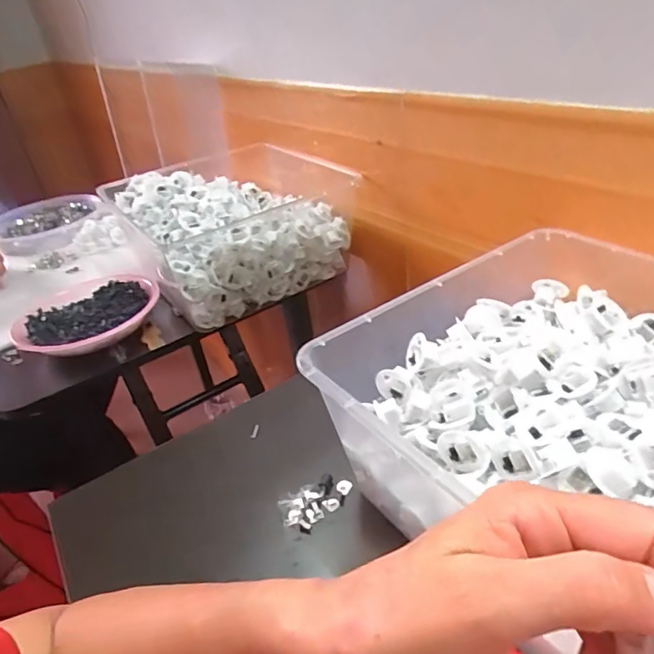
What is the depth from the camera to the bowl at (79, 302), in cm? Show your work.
Opposite edges: (15, 347), (158, 286)
Real size parallel to the image plane ≈ 21.5 cm
Size in pixels = √((158 - 15)² + (347 - 286)²) = 155 px
Focal length ≈ 520 px
Depth = focal length · real size / size in pixels = 520 · 21.5 / 155 = 72.1 cm
